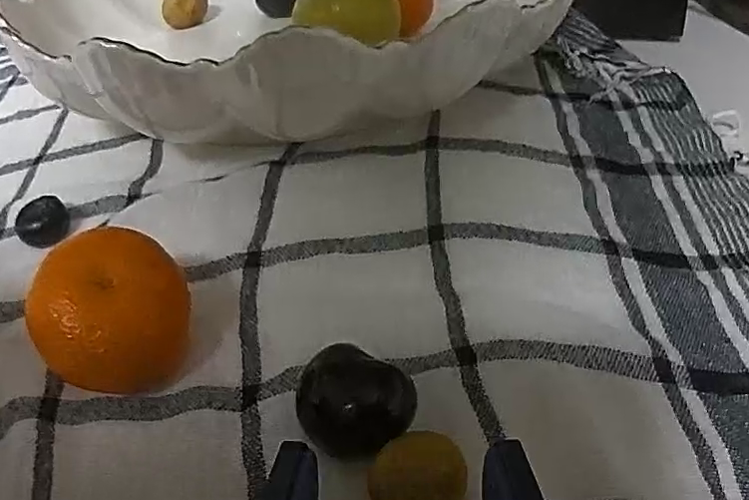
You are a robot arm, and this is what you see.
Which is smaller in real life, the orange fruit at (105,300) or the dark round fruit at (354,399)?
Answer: the dark round fruit
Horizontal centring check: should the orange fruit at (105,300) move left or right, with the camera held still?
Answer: right
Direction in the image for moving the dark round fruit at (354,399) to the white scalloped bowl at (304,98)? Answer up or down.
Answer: up
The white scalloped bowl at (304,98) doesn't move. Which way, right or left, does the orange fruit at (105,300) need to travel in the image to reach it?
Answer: right
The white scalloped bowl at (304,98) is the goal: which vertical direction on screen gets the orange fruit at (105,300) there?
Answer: up
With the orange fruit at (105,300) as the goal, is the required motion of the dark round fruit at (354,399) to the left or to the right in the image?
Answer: left
